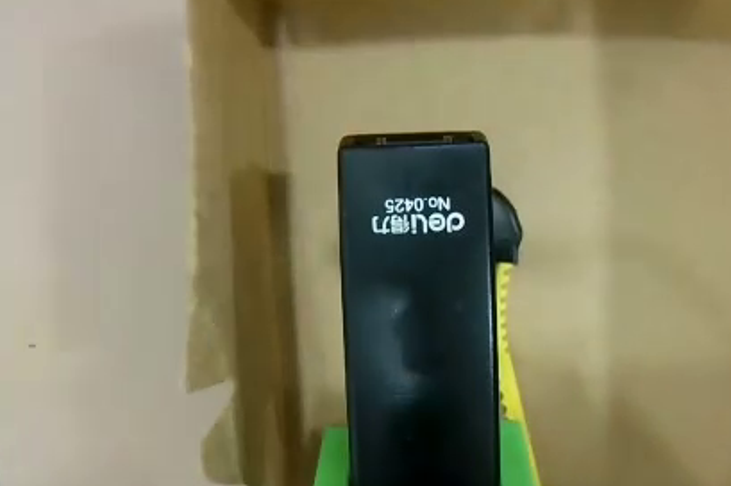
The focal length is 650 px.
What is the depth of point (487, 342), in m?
0.111
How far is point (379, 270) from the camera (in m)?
0.110
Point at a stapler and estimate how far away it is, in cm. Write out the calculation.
Location: (415, 376)
Endpoints: (348, 406), (498, 403)
Apparent span = sqrt((498 - 348)**2 + (406 - 403)**2) = 150 px
True span ~ 2.6 cm
Depth = focal length * true span / apparent span = 650 * 2.6 / 150 = 11.3 cm
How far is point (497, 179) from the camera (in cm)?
20.3
